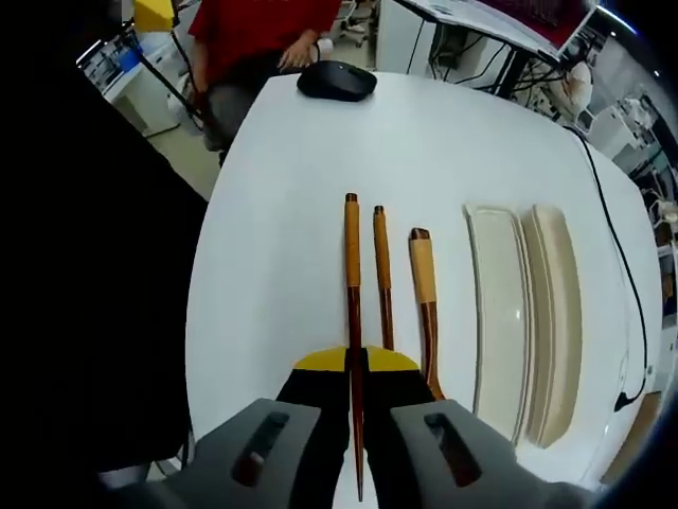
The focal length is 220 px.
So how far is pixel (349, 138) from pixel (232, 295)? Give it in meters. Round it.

About 0.18m, straight-line.

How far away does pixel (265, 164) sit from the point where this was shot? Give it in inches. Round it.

I'd estimate 8in.

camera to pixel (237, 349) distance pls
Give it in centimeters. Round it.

I'd say 14cm.

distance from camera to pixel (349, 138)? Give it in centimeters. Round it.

20cm from the camera.

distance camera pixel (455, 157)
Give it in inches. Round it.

It's roughly 8in from the lens.

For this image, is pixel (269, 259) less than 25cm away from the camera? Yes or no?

Yes.

